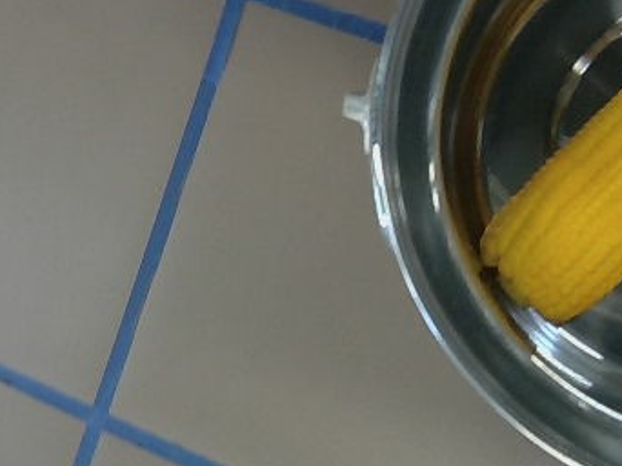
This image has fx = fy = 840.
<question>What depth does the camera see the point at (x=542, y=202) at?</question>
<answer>30.2 centimeters.</answer>
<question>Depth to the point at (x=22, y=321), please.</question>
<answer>47.1 centimeters.</answer>
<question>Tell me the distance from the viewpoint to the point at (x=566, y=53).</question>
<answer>34.4 centimeters.</answer>
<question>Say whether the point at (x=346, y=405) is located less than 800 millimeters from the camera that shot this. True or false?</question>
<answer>True.</answer>
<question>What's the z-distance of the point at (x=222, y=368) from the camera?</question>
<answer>43.8 centimeters.</answer>
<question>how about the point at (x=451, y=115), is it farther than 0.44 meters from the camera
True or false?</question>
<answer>False.</answer>
